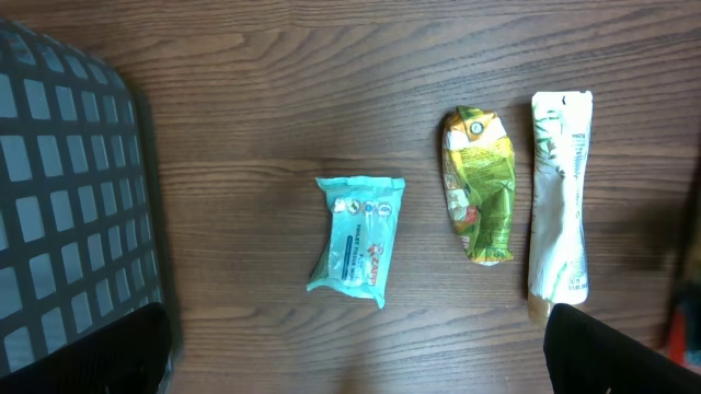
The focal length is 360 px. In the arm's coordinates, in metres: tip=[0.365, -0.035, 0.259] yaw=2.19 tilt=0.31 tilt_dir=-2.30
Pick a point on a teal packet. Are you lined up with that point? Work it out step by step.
Teal packet: at (364, 197)
Spot straight below the gripper: (369, 194)
Error right in the picture ≈ -0.005 m
Error up in the picture ≈ -0.003 m
Picture right, in the arm's axes = (cos(yaw), sin(yaw)) = (cos(2.19), sin(2.19)) = (-0.580, 0.814)
Picture up, in the arm's axes = (-sin(yaw), cos(yaw)) = (-0.814, -0.580)
Move = error right × picture right + error up × picture up = -0.005 × (-0.580, 0.814) + (-0.003) × (-0.814, -0.580) = (0.005, -0.002) m
New position = tip + move = (0.365, -0.035) + (0.005, -0.002) = (0.370, -0.037) m
Length of the move = √(0.005² + (-0.002)²) = 0.005 m
Lined up (within 0.02 m)? 0.005 < 0.02, so yes
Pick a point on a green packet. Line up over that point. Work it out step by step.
Green packet: at (478, 149)
Spot straight below the gripper: (369, 194)
Error right in the picture ≈ 0.090 m
Error up in the picture ≈ 0.045 m
Picture right, in the arm's axes = (cos(yaw), sin(yaw)) = (cos(2.19), sin(2.19)) = (-0.580, 0.814)
Picture up, in the arm's axes = (-sin(yaw), cos(yaw)) = (-0.814, -0.580)
Move = error right × picture right + error up × picture up = 0.090 × (-0.580, 0.814) + 0.045 × (-0.814, -0.580) = (-0.089, 0.047) m
New position = tip + move = (0.365, -0.035) + (-0.089, 0.047) = (0.276, 0.012) m
Length of the move = √((-0.089)² + 0.047²) = 0.101 m
Lined up already (within 0.02 m)? 0.101 ≥ 0.02, so no
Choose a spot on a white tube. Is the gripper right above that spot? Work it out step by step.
White tube: at (559, 279)
Spot straight below the gripper: (369, 194)
Error right in the picture ≈ 0.168 m
Error up in the picture ≈ -0.067 m
Picture right, in the arm's axes = (cos(yaw), sin(yaw)) = (cos(2.19), sin(2.19)) = (-0.580, 0.814)
Picture up, in the arm's axes = (-sin(yaw), cos(yaw)) = (-0.814, -0.580)
Move = error right × picture right + error up × picture up = 0.168 × (-0.580, 0.814) + (-0.067) × (-0.814, -0.580) = (-0.043, 0.176) m
New position = tip + move = (0.365, -0.035) + (-0.043, 0.176) = (0.322, 0.141) m
Length of the move = √((-0.043)² + 0.176²) = 0.181 m
Lined up (within 0.02 m)? 0.181 ≥ 0.02, so no
